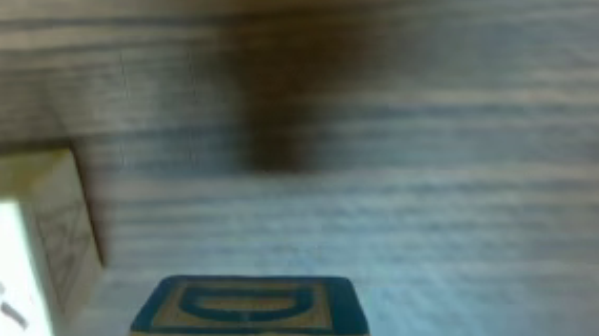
Operator: How far back from the lens is the spot at pixel (324, 7)?
Robot: 13.0 centimetres
Operator: i need the depth for the spot at pixel (360, 53)
Robot: 13.3 centimetres
Operator: how much behind the spot at pixel (322, 297) is the spot at pixel (381, 118)
Robot: 3.3 centimetres
